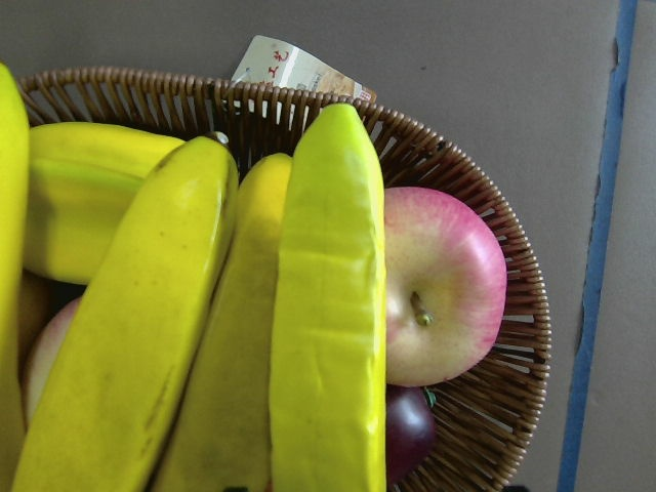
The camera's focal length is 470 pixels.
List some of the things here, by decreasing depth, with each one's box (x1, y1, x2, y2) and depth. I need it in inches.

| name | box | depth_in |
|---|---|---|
| paper tag | [232, 35, 376, 102] | 9.6 |
| brown wicker basket | [19, 68, 550, 492] | 9.1 |
| dark purple fruit | [385, 384, 436, 485] | 8.0 |
| yellow banana | [24, 122, 182, 284] | 7.0 |
| pink apple | [384, 187, 507, 386] | 6.9 |
| pink apple | [22, 297, 80, 425] | 6.8 |
| yellow banana | [0, 63, 29, 490] | 6.2 |
| yellow banana | [12, 136, 238, 492] | 6.0 |
| yellow banana | [270, 104, 385, 492] | 4.9 |

